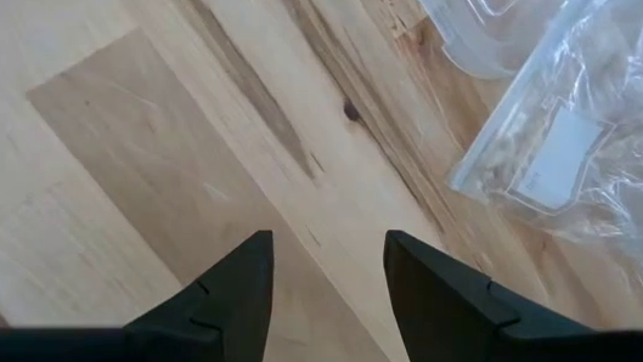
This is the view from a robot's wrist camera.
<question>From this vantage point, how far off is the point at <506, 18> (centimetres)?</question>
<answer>About 20.1 centimetres.</answer>
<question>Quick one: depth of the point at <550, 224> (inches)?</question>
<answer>About 7.2 inches.</answer>
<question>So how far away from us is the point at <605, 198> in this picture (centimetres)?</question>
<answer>About 18.2 centimetres.</answer>
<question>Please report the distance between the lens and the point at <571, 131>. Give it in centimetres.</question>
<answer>About 18.5 centimetres.</answer>
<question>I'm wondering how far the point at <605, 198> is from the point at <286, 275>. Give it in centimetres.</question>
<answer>About 14.6 centimetres.</answer>
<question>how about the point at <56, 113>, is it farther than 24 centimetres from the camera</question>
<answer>No.</answer>
